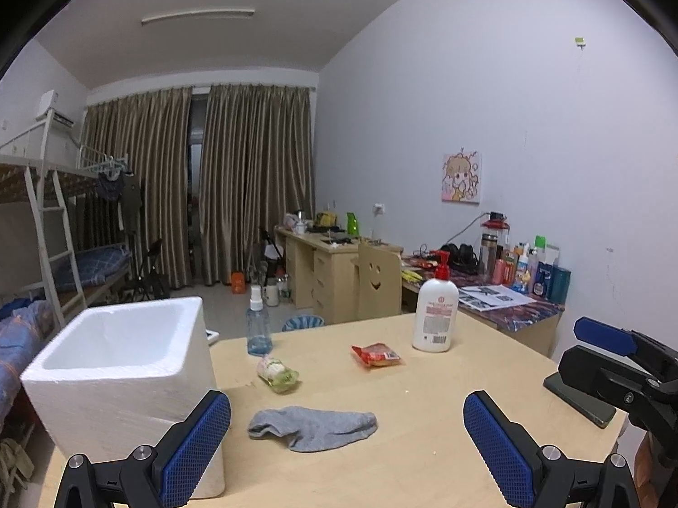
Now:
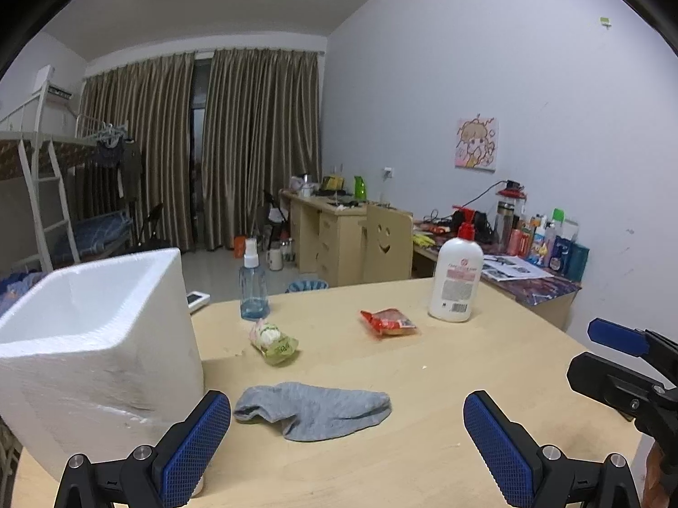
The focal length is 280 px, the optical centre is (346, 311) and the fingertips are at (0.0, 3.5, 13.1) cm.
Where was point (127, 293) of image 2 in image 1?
[168, 335]
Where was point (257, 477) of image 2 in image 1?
[269, 480]
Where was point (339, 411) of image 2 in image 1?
[335, 428]
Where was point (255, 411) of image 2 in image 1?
[266, 428]
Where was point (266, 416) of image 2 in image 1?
[275, 431]
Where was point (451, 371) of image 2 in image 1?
[430, 394]
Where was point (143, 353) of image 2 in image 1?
[192, 380]
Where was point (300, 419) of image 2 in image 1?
[302, 435]
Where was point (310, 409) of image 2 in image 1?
[310, 427]
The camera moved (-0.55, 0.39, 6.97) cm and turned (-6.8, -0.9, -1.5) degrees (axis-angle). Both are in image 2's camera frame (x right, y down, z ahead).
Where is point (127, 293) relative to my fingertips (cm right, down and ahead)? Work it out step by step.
Same point in image 1: (168, 335)
Lens distortion: too large to triangulate
Estimated depth: about 21.8 cm
Right of the camera: about -22.2 cm
Down from the camera: about -1.8 cm
From the fingertips = (right, down, depth) - fingertips = (-22.2, -1.8, 21.8) - (0.0, 3.5, 13.1) = (-22.2, -5.3, 8.7) cm
Would the fingertips close on that exact spot? no
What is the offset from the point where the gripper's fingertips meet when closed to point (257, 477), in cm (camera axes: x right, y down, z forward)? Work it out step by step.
Same point in image 1: (269, 480)
Lens distortion: too large to triangulate
Estimated depth: about 20.3 cm
Right of the camera: about -7.7 cm
Down from the camera: about 14.5 cm
From the fingertips = (right, down, depth) - fingertips = (-7.7, 14.5, 20.3) - (0.0, 3.5, 13.1) = (-7.7, 11.0, 7.2) cm
Would the fingertips close on that exact spot? no
